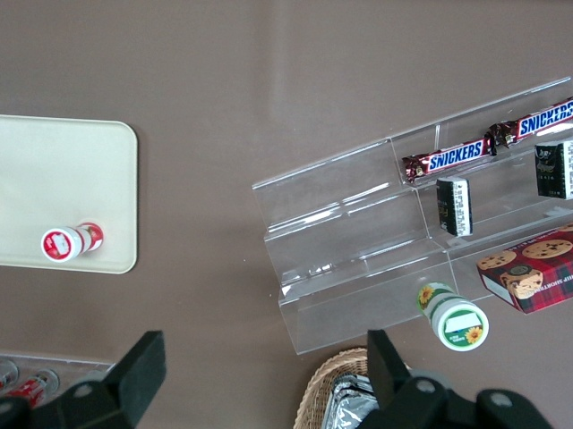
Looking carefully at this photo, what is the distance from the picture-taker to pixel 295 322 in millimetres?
529

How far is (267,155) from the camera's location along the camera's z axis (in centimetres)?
58.1

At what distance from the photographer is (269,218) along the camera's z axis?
1.952 ft

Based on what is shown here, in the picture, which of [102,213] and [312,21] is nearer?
[312,21]

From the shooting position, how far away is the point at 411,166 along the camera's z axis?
524 mm

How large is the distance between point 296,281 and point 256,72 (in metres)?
0.344

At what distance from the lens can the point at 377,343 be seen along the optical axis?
0.126 meters

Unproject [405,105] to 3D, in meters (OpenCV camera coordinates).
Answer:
(0.178, -0.169, 0.561)

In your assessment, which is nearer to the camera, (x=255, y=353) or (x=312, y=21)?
(x=312, y=21)

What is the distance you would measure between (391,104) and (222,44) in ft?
0.923

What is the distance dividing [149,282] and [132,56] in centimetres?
37.7

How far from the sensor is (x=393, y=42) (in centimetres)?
54.8

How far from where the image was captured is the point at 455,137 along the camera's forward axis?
563 mm

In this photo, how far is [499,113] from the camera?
556mm

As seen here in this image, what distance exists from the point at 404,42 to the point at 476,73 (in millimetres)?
122

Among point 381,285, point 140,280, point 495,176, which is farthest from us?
point 140,280

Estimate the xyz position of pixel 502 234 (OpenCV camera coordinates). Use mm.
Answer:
(321, 35, 545)

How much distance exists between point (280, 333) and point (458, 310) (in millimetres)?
360

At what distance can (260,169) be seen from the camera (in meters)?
0.585

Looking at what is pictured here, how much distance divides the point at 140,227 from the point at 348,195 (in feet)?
1.173

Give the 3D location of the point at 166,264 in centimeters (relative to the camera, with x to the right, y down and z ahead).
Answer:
(-21.8, 9.2, 61.7)

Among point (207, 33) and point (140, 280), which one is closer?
point (207, 33)

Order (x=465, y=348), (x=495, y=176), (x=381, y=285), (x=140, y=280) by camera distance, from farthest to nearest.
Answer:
1. (x=140, y=280)
2. (x=495, y=176)
3. (x=381, y=285)
4. (x=465, y=348)
